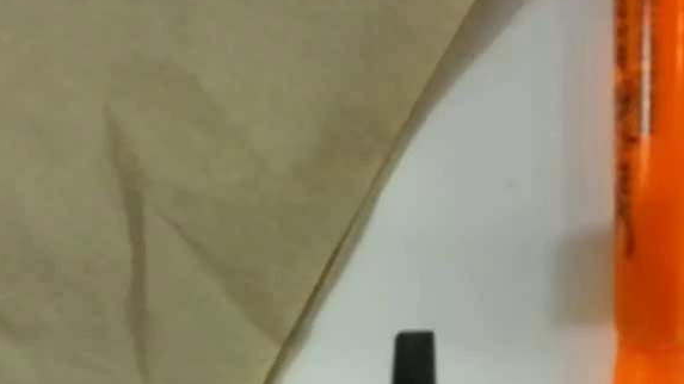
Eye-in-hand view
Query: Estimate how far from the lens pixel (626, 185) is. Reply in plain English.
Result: Its depth is about 16.6 centimetres.
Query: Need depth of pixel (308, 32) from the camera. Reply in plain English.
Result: That's 17.7 centimetres.
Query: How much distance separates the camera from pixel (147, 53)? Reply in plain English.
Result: Pixel (147, 53) sits about 18.6 centimetres away.
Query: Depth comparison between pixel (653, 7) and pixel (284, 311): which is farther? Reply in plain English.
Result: Pixel (284, 311) sits farther back.
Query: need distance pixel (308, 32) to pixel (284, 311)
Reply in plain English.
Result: About 6.0 centimetres, straight-line.
